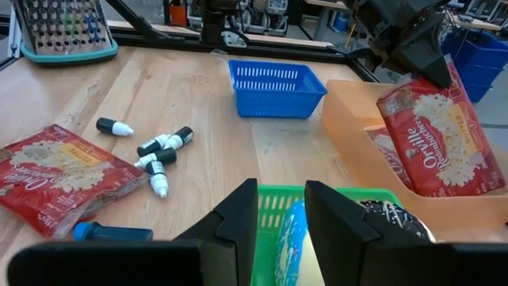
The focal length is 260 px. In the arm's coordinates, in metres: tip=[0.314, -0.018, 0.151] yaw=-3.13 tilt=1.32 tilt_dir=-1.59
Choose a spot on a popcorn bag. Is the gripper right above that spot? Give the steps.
Popcorn bag: at (432, 136)
Where the gripper would land: below the image
Gap right in the image ≈ 0.206 m
Gap up in the image ≈ 0.171 m
Image right, in the arm's axes = (cos(yaw), sin(yaw)) = (cos(-3.13), sin(-3.13)) = (-1.000, -0.012)
Image up, in the arm's axes = (-sin(yaw), cos(yaw)) = (0.012, -1.000)
Move = gap right × image right + gap up × image up = 0.206 × (-1.000, -0.012) + 0.171 × (0.012, -1.000) = (-0.204, -0.173) m
Target = tip + move = (0.314, -0.018) + (-0.204, -0.173) = (0.110, -0.191) m
Distance to move = √((-0.204)² + (-0.173)²) = 0.267 m
Lined up (within 0.02 m)? 0.267 ≥ 0.02, so no
